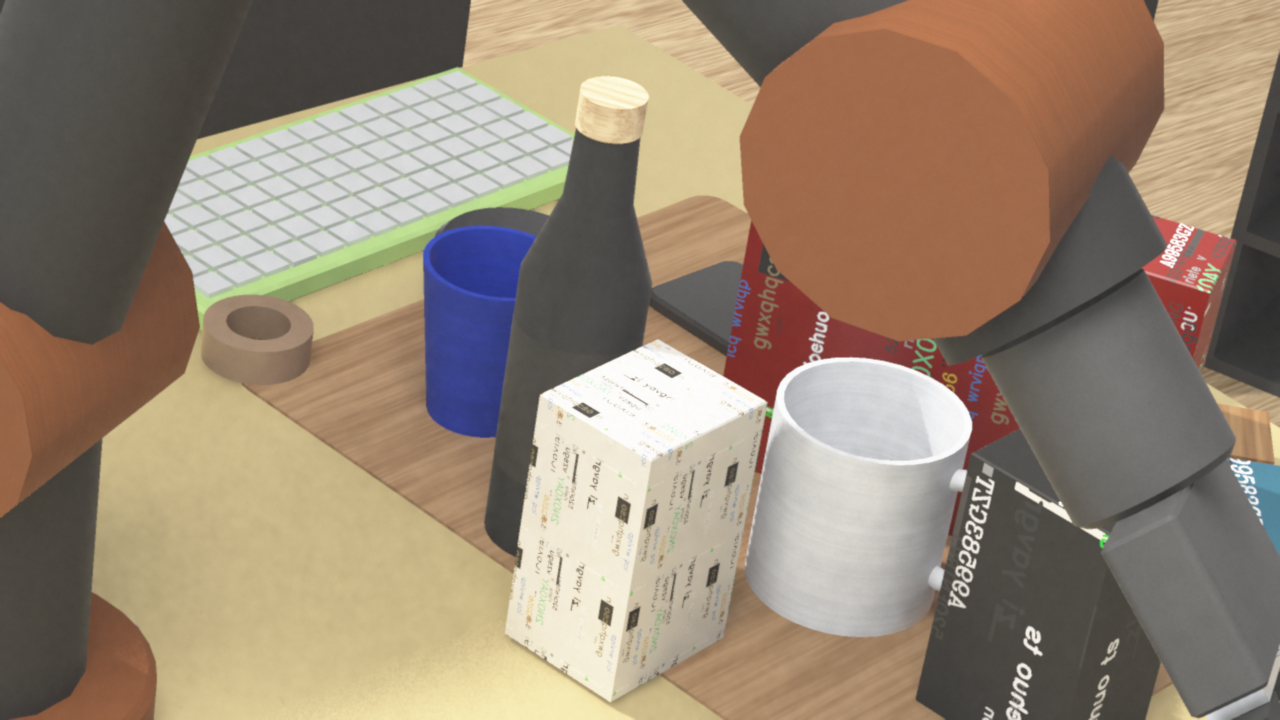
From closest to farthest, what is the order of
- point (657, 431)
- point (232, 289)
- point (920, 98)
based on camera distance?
point (920, 98) → point (657, 431) → point (232, 289)

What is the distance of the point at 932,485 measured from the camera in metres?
1.56

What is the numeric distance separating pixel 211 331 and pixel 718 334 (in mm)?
265

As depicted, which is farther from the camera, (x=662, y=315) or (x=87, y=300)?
(x=662, y=315)

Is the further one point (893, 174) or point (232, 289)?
point (232, 289)

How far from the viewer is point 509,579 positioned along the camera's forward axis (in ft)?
5.22

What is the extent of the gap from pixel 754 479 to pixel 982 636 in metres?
0.21

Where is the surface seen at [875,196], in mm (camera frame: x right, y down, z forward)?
(76, -53, 1119)

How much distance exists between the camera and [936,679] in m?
1.54

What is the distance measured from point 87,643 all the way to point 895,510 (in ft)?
1.21

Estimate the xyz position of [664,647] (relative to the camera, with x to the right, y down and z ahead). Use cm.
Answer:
(1.1, 12.7, 153.4)

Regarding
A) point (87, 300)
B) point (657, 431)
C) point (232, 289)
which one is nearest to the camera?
point (87, 300)

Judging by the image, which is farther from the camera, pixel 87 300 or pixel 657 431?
pixel 657 431

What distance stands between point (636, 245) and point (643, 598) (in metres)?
0.16

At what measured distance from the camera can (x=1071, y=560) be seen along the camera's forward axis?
4.800ft

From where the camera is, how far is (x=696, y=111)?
6.636ft

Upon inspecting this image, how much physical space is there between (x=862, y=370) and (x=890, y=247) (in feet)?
1.62

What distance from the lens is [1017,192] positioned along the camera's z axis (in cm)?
109.5

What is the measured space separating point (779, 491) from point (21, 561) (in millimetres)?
374

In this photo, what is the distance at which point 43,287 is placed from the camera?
1.28m

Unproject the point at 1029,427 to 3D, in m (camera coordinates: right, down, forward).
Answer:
(0.130, 0.022, 1.155)

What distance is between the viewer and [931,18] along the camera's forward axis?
1.10 meters

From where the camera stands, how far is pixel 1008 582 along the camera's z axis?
4.893 feet
